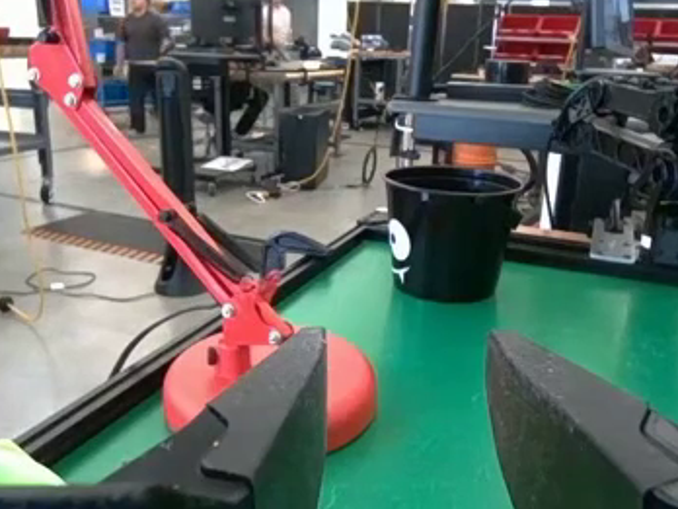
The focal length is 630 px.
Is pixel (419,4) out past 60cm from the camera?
Yes
